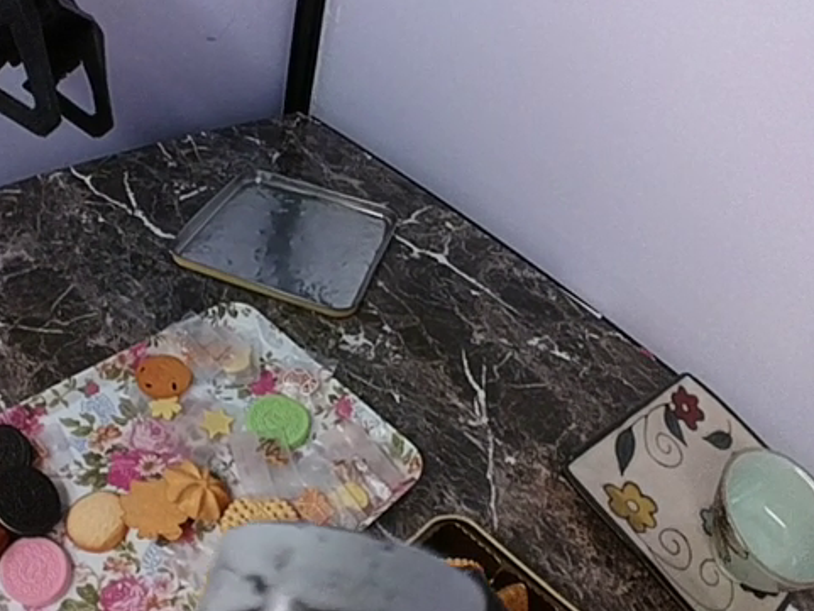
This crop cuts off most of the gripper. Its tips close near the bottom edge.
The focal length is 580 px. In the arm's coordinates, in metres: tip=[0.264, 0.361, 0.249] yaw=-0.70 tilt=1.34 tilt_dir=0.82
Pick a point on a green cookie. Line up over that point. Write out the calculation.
Green cookie: pixel (280, 418)
Where the gripper would land: below the picture
Offset right in the picture: about -0.010 m
Offset up in the picture: about 0.212 m
Picture right, in the arm's axes = (cos(yaw), sin(yaw)) = (cos(-0.70), sin(-0.70)) = (0.765, -0.644)
Picture up, in the arm's axes = (-sin(yaw), cos(yaw)) = (0.644, 0.765)
Move = offset right * picture right + offset up * picture up = -0.010 * (0.765, -0.644) + 0.212 * (0.644, 0.765) = (0.129, 0.169) m
Goal = tip + move = (0.264, 0.361) + (0.129, 0.169) = (0.393, 0.530) m
Distance to move = sqrt(0.129^2 + 0.169^2) = 0.213 m
Lined up already (within 0.02 m)? 0.213 >= 0.02, so no
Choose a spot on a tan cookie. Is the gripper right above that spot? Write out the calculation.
Tan cookie: pixel (95, 525)
Where the gripper would land: below the picture
Offset right in the picture: about -0.116 m
Offset up in the picture: about 0.114 m
Picture right, in the arm's axes = (cos(yaw), sin(yaw)) = (cos(-0.70), sin(-0.70)) = (0.765, -0.644)
Picture up, in the arm's axes = (-sin(yaw), cos(yaw)) = (0.644, 0.765)
Move = offset right * picture right + offset up * picture up = -0.116 * (0.765, -0.644) + 0.114 * (0.644, 0.765) = (-0.015, 0.162) m
Goal = tip + move = (0.264, 0.361) + (-0.015, 0.162) = (0.249, 0.523) m
Distance to move = sqrt((-0.015)^2 + 0.162^2) = 0.163 m
Lined up (within 0.02 m)? 0.163 >= 0.02, so no
